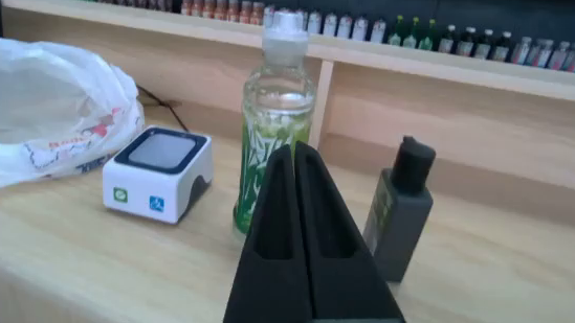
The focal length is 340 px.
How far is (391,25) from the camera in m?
2.04

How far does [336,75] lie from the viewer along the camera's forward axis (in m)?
0.61

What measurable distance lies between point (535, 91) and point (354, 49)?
0.24 metres

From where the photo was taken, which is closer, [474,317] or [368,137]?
[474,317]

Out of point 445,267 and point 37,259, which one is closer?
point 37,259

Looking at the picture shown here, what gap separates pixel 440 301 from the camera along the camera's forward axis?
0.36 metres

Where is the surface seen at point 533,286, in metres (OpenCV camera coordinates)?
(0.285, 0.147, 0.402)

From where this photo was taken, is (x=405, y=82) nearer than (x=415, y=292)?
No

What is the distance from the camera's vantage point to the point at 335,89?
637 millimetres

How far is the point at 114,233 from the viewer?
1.252ft

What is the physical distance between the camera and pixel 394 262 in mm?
335

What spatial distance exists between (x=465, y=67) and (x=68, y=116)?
2.184ft

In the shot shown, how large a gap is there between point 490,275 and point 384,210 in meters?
0.20

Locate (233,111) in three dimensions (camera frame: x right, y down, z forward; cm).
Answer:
(-12.3, -11.1, 74.2)

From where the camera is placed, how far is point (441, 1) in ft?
6.31

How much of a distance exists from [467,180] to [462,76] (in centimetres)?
20.4

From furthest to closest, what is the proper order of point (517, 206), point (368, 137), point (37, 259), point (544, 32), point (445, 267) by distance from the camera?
1. point (544, 32)
2. point (368, 137)
3. point (517, 206)
4. point (445, 267)
5. point (37, 259)

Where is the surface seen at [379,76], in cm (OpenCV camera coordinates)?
(15.8, -14.8, 60.4)

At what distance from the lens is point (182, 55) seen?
726 millimetres

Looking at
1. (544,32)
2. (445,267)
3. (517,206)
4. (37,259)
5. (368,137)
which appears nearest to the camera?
(37,259)

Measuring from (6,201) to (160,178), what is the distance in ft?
0.72

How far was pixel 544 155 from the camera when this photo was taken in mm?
579

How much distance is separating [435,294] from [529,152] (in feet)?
1.18
